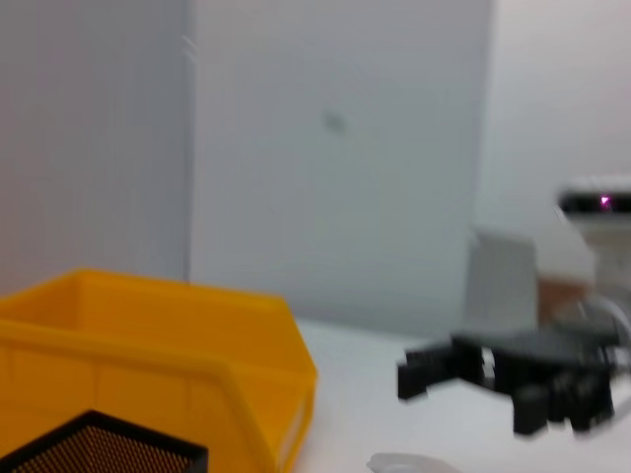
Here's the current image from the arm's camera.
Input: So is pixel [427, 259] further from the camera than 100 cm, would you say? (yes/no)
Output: No
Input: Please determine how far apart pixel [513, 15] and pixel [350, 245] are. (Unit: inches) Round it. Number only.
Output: 61
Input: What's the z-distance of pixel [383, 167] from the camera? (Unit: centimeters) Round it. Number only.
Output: 84
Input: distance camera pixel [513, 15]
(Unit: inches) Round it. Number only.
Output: 80
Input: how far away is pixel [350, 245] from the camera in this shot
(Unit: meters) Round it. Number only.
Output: 0.86
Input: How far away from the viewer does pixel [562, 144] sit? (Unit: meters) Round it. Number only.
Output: 2.13
